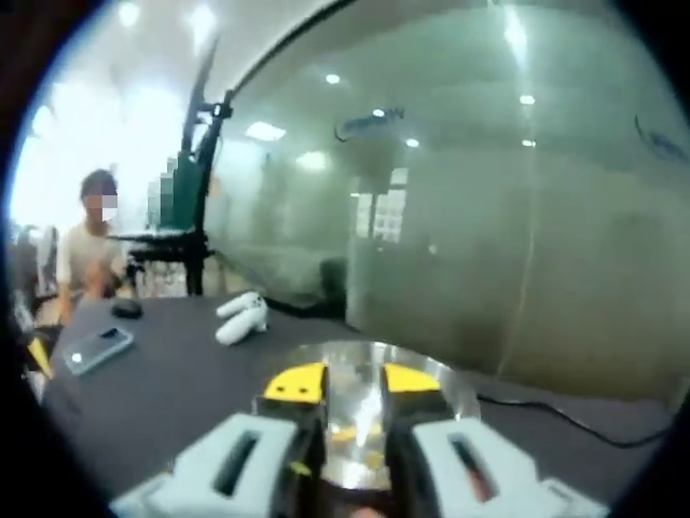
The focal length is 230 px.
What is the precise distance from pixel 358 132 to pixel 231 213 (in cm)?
105.4

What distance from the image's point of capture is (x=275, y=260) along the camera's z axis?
2.803 ft

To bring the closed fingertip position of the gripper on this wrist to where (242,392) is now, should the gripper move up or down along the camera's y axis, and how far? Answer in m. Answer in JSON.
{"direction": "down", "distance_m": 0.124}

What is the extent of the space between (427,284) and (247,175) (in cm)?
109.4

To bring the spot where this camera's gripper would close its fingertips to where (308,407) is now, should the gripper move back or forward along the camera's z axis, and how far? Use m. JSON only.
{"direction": "back", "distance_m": 0.062}

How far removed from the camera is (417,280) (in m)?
0.463

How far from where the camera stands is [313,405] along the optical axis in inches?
2.66

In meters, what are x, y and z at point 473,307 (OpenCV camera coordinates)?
(0.223, 0.088, 0.378)

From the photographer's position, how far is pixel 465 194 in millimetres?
381

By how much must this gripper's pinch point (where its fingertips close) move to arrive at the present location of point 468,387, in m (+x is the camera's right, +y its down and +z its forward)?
(0.104, 0.074, 0.054)

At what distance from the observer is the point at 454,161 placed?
0.389m

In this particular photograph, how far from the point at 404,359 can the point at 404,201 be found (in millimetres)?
338

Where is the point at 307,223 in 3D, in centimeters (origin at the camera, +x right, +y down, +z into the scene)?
(-15.0, -11.6, 70.4)

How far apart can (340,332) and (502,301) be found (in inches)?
13.68

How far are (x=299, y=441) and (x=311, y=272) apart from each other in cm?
66.9

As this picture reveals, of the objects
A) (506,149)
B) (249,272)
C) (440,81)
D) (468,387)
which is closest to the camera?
(468,387)

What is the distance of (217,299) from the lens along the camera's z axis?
0.562 meters

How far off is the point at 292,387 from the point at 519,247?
396 mm

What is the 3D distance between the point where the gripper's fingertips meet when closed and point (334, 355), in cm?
13.9

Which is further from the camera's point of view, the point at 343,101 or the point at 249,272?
the point at 249,272

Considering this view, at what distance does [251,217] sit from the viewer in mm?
1018

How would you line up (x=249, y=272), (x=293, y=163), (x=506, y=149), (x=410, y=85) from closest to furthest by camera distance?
(x=506, y=149) < (x=410, y=85) < (x=293, y=163) < (x=249, y=272)

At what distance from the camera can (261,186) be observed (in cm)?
93.9

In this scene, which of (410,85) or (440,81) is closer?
(440,81)

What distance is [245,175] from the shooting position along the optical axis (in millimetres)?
1099

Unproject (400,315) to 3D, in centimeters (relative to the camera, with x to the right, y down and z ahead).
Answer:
(10.4, 12.5, 49.6)

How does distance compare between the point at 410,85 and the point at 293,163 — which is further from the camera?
the point at 293,163
